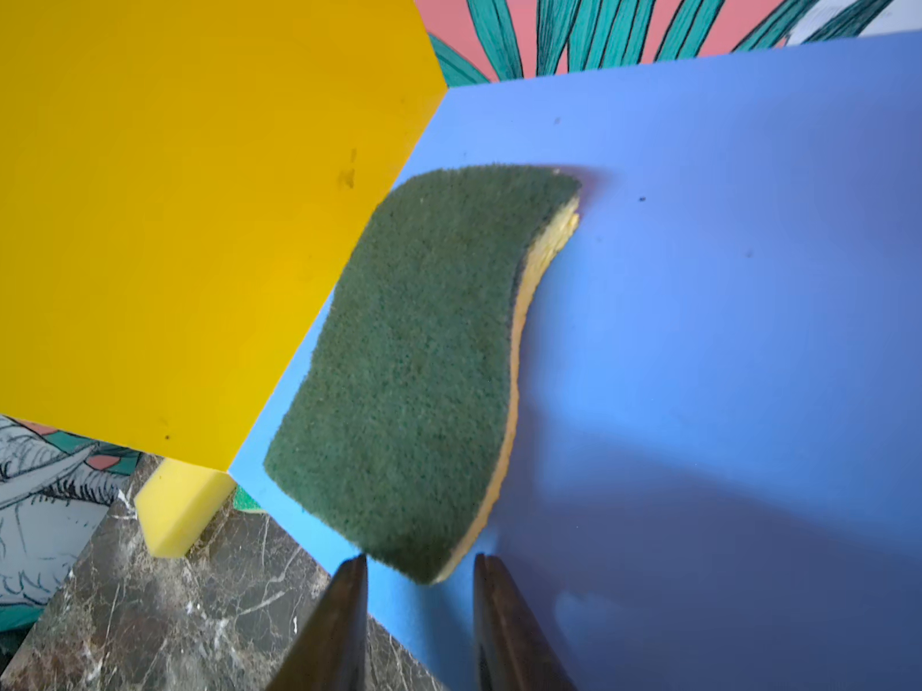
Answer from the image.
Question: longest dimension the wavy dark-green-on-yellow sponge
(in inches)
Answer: Estimated 5.3 inches.

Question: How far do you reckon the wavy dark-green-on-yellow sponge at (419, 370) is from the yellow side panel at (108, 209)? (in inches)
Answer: It comes to 3.8 inches.

